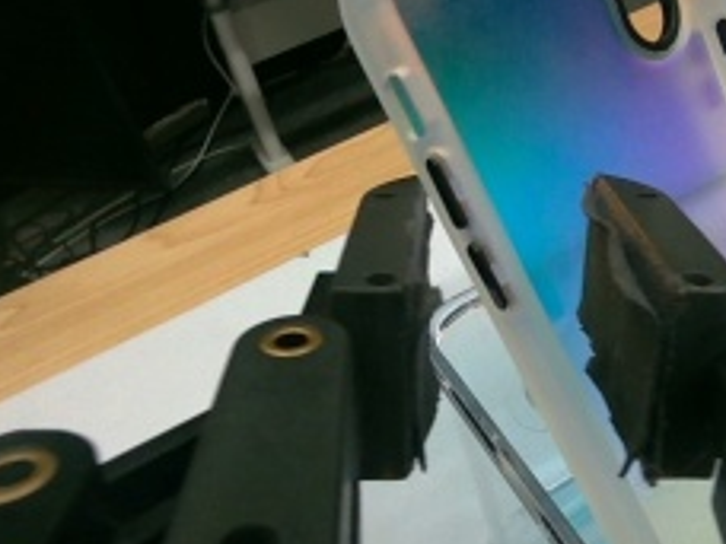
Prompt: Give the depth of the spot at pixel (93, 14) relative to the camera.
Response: 1.38 meters.

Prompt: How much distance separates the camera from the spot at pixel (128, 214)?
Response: 1.64 meters.

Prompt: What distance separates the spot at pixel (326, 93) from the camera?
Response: 1.78 meters.

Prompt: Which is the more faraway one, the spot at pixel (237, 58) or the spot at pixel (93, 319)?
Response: The spot at pixel (237, 58).

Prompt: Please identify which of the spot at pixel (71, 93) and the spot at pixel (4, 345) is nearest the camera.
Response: The spot at pixel (4, 345).

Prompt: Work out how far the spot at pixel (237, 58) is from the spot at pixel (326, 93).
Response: 0.40 meters.

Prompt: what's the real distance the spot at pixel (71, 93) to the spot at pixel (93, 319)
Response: 1.19 meters.

